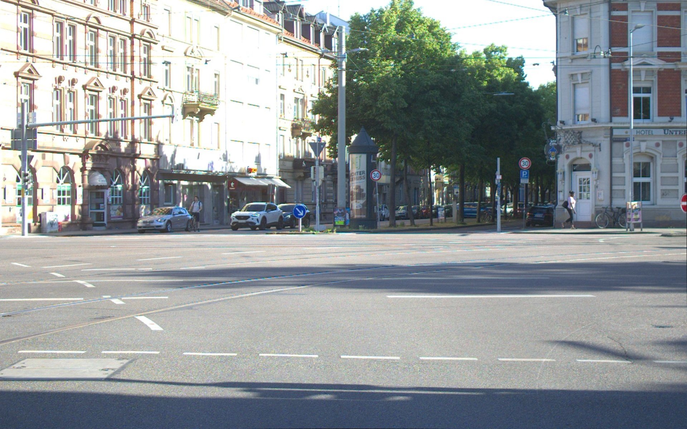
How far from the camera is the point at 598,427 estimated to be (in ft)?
26.2

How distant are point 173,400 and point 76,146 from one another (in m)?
58.5

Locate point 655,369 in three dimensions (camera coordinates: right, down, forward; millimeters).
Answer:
(2715, 1367, 10599)

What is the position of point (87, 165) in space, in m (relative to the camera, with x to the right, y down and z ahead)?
(-13.87, -2.43, 66.89)

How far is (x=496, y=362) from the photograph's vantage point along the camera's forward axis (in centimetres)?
1088

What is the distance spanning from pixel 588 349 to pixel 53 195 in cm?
5437

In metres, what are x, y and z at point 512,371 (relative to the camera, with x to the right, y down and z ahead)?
(1.43, 1.34, 10.21)

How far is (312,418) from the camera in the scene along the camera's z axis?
8.15m

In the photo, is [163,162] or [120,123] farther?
[163,162]

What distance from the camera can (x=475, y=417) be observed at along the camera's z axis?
8.21 meters

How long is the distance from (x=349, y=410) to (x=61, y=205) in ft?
189

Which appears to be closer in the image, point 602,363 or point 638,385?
point 638,385

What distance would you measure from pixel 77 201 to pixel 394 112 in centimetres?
1797

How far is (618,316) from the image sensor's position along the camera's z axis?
1466 centimetres

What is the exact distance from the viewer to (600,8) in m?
58.1

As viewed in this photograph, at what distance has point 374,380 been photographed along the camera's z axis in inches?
380

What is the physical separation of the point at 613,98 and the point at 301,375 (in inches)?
1972

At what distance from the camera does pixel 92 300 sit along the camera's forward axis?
16275mm

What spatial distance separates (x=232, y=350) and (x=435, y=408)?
316 centimetres

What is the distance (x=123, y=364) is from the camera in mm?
10164

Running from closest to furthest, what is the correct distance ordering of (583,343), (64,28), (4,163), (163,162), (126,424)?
(126,424) < (583,343) < (4,163) < (64,28) < (163,162)

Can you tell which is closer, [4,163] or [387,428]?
[387,428]

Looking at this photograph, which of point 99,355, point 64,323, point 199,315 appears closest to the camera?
point 99,355
